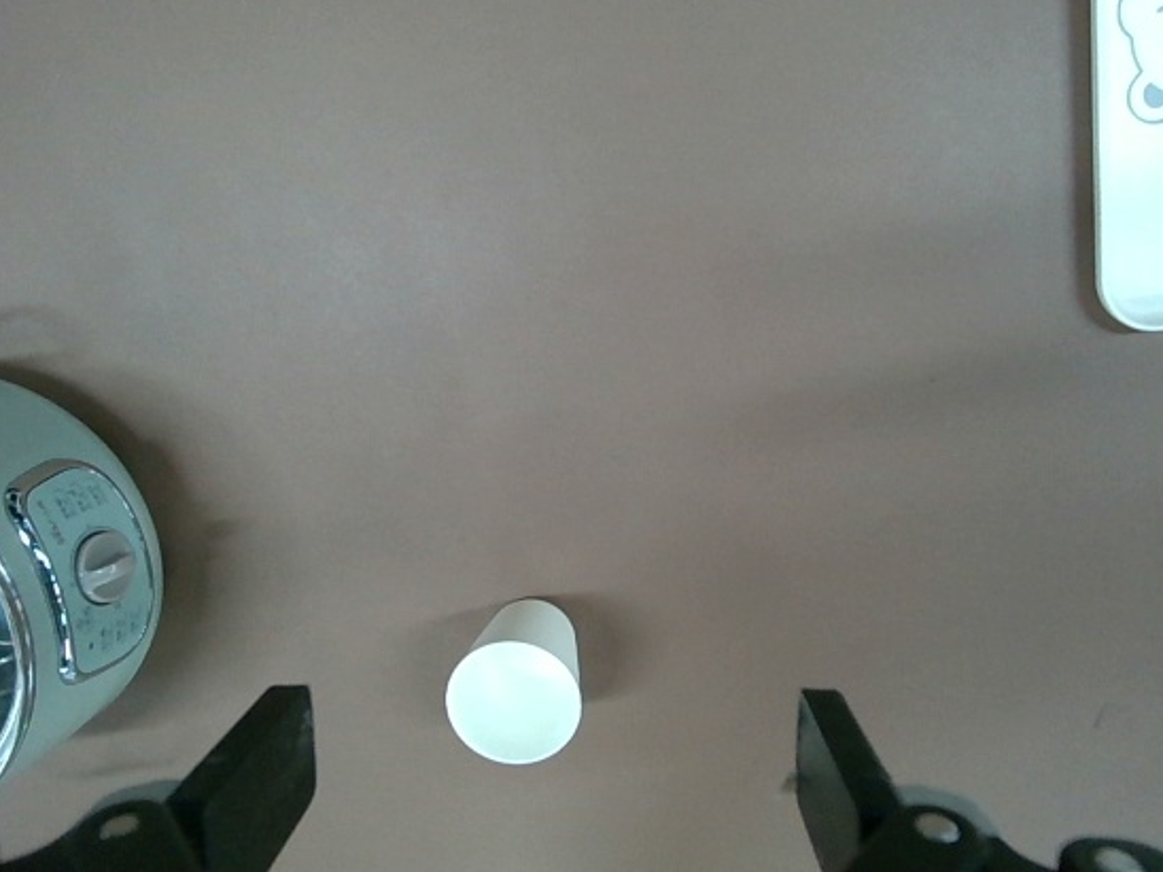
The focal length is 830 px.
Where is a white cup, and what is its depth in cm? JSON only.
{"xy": [512, 694], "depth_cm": 46.4}
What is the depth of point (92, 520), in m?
0.455
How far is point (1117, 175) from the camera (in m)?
0.466
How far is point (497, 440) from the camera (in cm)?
51.8
